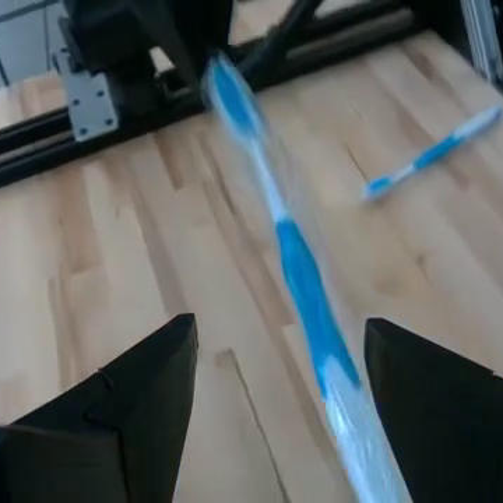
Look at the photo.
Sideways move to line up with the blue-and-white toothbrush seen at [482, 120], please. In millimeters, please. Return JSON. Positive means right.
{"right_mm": 231}
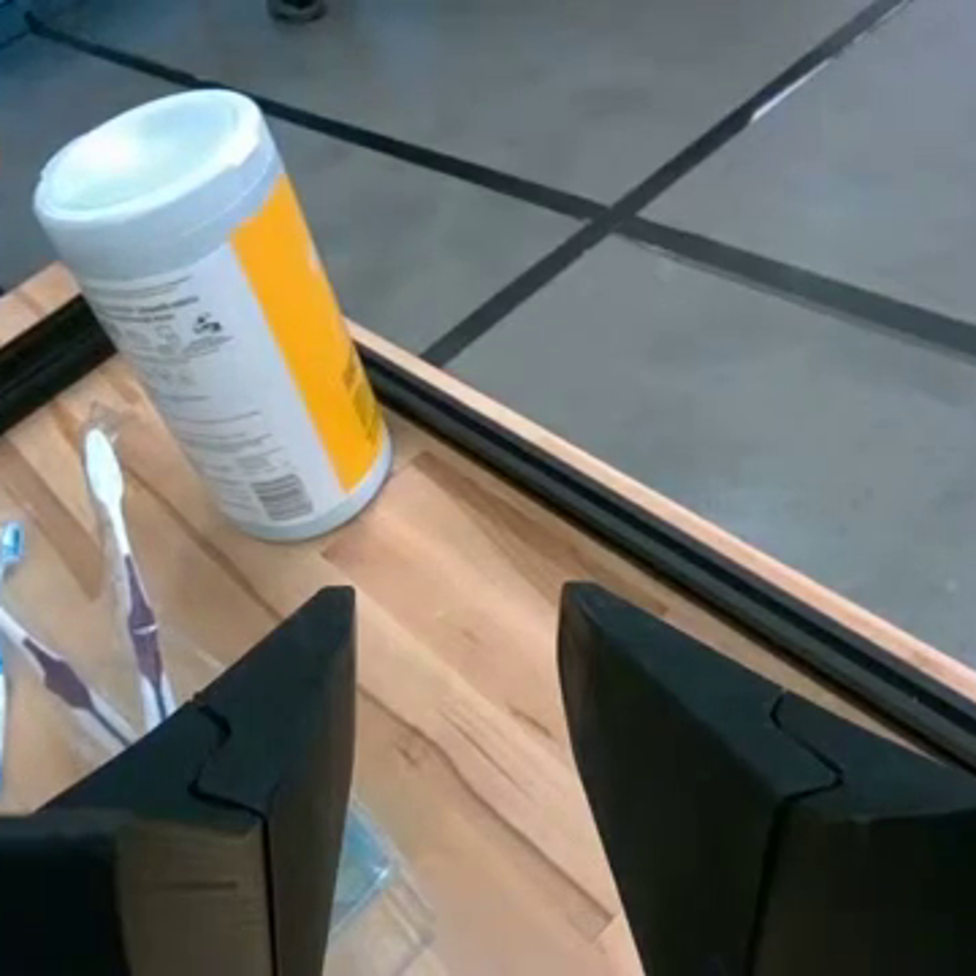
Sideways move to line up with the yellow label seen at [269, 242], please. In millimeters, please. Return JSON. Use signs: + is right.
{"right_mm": -62}
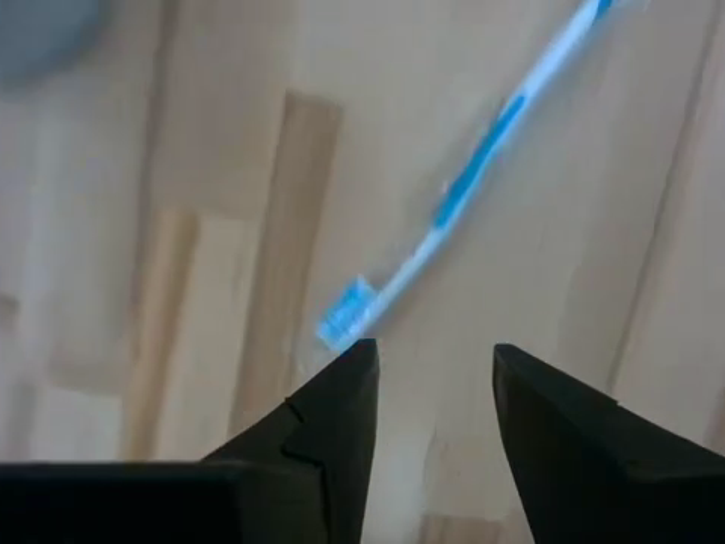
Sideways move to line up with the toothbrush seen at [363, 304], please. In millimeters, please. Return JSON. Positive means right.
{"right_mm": -22}
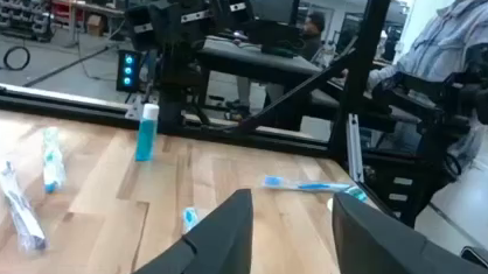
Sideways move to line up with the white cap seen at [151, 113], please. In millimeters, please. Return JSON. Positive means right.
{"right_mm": -150}
